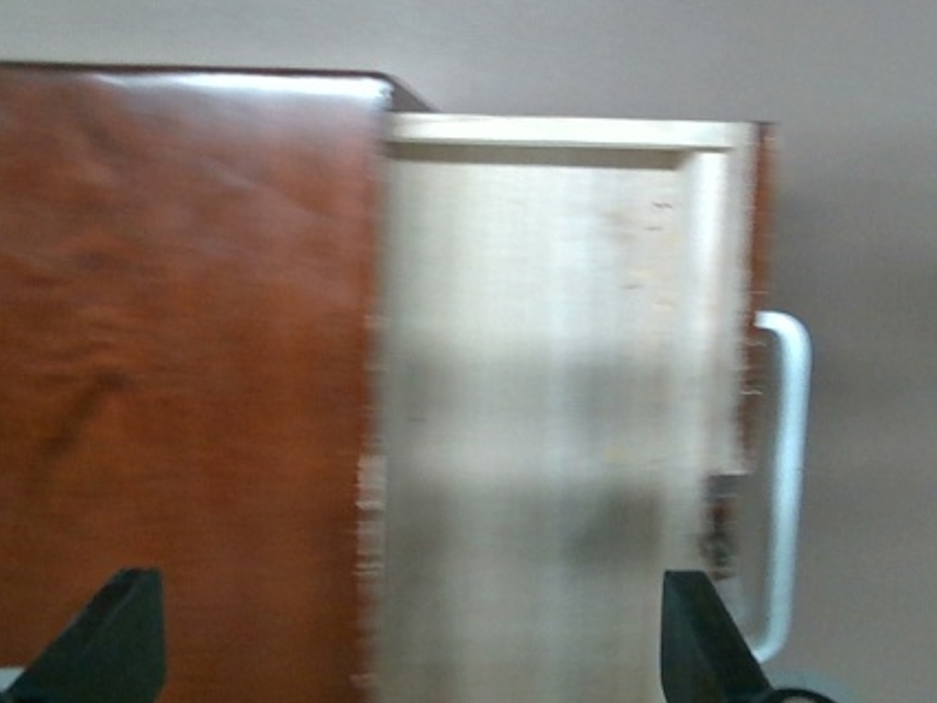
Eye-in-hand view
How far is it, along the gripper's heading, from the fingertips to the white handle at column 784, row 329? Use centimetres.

23.4 cm

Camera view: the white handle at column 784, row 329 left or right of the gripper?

right

